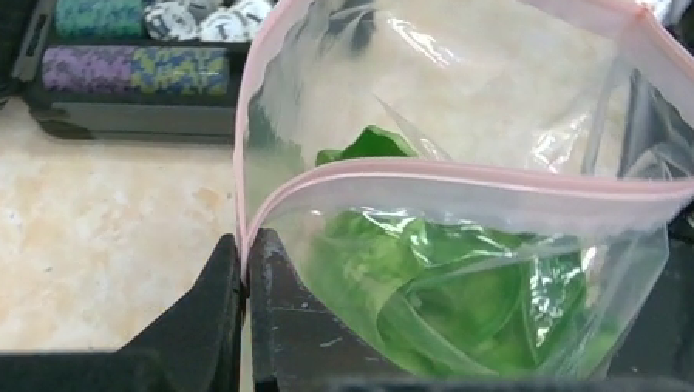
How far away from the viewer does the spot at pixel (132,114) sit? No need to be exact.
roughly 47 cm
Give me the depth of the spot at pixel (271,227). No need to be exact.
roughly 14 cm
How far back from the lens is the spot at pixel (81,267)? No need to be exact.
roughly 46 cm
